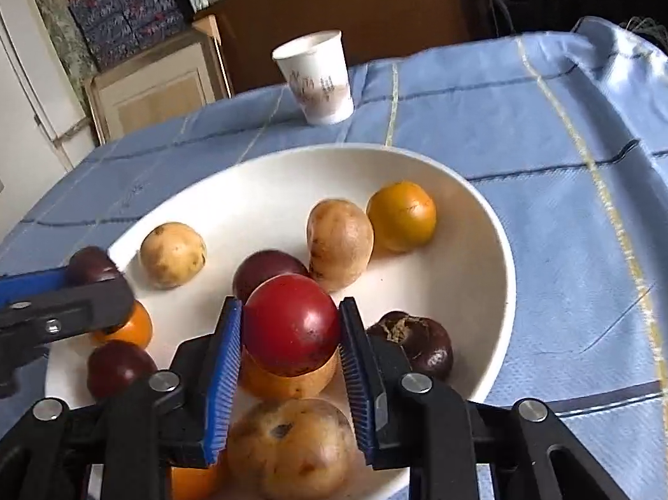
[request] State which way the white plate at [460, 282] must move sideways for it to be horizontally centred in the photo.
[reply] Left
[request] In camera-relative terms, what left/right, up/down and forward/back movement carries the red fruit at [290, 320] to the position of the paper cup at [311, 62]? Give it in inches.
[reply] Right by 0.8 inches, then up by 6.9 inches, then forward by 9.8 inches
[request] The paper cup at [311, 62] stays put; if you carried the dark fruit at [424, 343] there, would you move it right or left across the image?
[reply] Left
[request] In this gripper camera view, is the paper cup at [311, 62] too wide to fit between fingers that open to 1.1 inches?
[reply] Yes
[request] Would getting the paper cup at [311, 62] to the dark fruit at [424, 343] involve moving it closer to the camera or farther from the camera?
[reply] Closer
[request] Against the red fruit at [290, 320], is the white plate at [460, 282] farther from or nearer to the camera? Reply farther or closer.
[reply] Farther
[request] To reach the white plate at [460, 282] in this image, which way should the paper cup at [311, 62] go vertically?
[reply] Down
[request] In image coordinates, must the paper cup at [311, 62] move up or down to reach the dark fruit at [424, 343]?
[reply] Down
